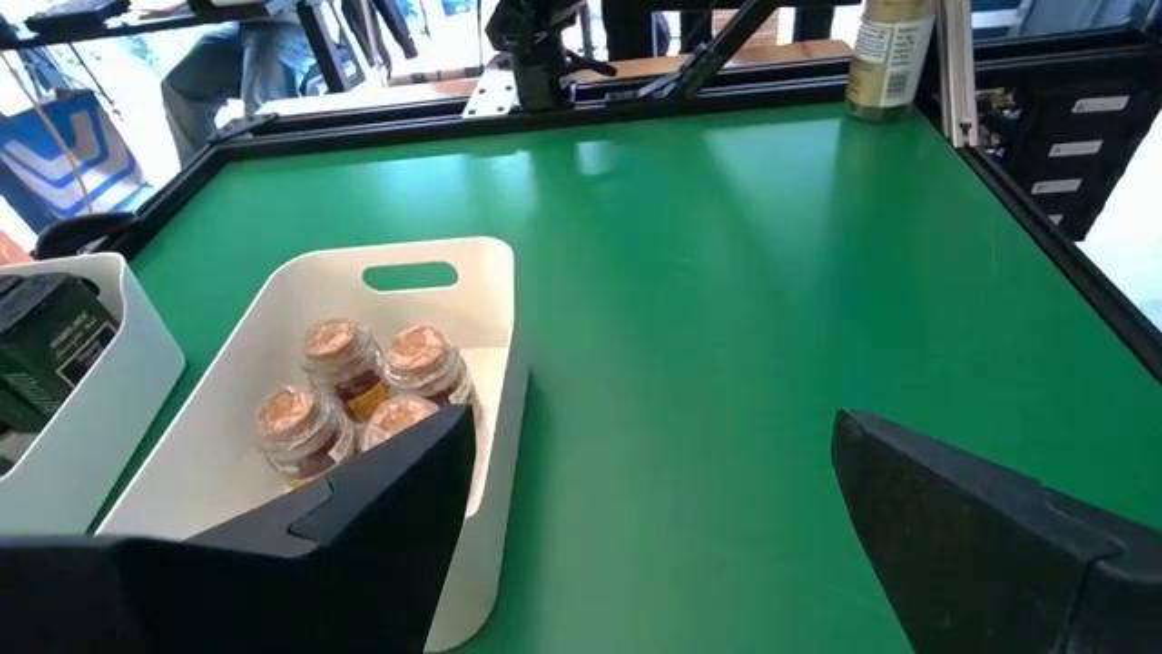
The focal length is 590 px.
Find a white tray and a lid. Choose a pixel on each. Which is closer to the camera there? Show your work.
White tray: pixel (204, 480), depth: about 26.4 cm
Lid: pixel (418, 353), depth: about 29.1 cm
Comparison: 26.4 < 29.1
Closer: white tray
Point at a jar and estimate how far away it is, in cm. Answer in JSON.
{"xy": [304, 426], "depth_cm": 27.1}
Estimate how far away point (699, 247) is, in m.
0.433
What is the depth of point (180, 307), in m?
0.461
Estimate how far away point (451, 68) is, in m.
2.898
